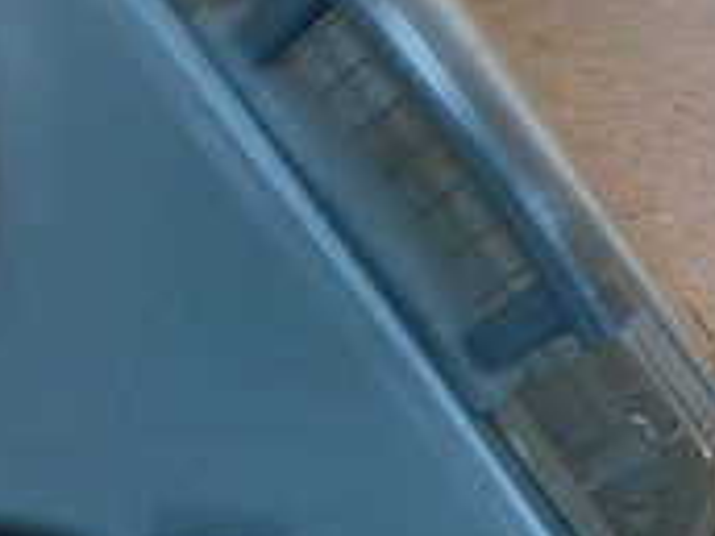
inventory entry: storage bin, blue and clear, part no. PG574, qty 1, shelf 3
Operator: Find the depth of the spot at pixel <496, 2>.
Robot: I'd say 0.556 metres.
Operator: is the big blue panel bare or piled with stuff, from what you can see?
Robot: bare, nothing piled on it
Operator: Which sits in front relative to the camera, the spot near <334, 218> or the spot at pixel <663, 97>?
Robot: The nearer one is the spot near <334, 218>.
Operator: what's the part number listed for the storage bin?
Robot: the part number listed is PG574.
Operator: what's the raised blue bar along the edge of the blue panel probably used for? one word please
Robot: gripping
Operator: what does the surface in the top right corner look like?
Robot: it's a tan, slightly speckled surface.
